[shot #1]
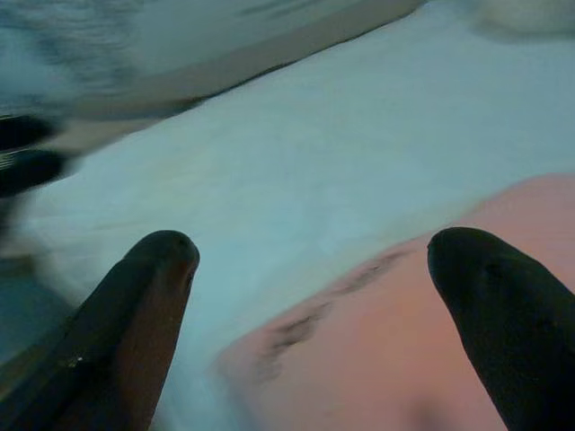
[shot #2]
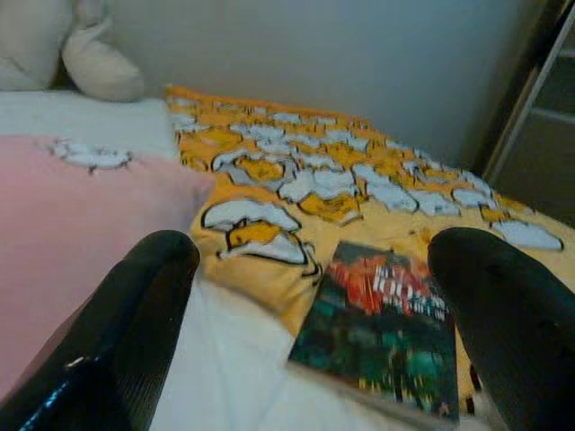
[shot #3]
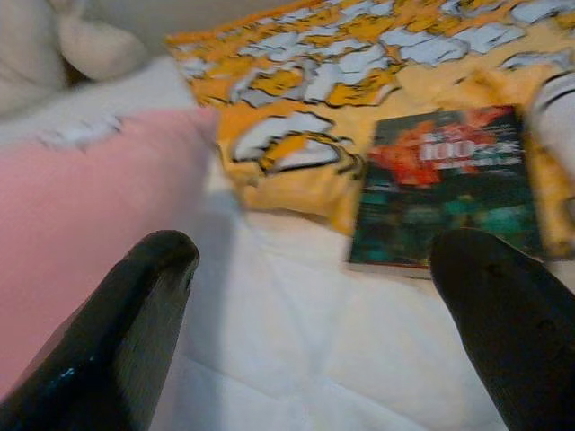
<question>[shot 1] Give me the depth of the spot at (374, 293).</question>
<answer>around 8.5 inches</answer>
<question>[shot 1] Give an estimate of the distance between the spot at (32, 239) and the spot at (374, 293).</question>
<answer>around 18.9 inches</answer>
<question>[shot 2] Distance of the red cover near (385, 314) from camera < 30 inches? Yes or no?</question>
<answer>yes</answer>
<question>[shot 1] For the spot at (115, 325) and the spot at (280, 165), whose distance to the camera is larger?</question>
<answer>the spot at (280, 165)</answer>
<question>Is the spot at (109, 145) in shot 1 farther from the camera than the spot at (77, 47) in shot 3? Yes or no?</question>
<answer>no</answer>
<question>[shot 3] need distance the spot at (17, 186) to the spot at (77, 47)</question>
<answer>around 34.2 inches</answer>
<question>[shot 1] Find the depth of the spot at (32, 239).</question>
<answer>around 19.3 inches</answer>
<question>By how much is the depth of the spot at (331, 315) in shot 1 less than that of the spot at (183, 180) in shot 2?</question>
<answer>5.4 inches</answer>
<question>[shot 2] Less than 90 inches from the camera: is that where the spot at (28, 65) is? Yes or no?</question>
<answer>yes</answer>
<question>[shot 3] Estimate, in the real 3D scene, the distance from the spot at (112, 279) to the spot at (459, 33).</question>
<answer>around 27.7 inches</answer>
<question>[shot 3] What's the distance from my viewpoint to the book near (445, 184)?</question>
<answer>around 12.0 inches</answer>
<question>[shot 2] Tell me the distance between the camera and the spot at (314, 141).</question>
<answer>around 38.6 inches</answer>
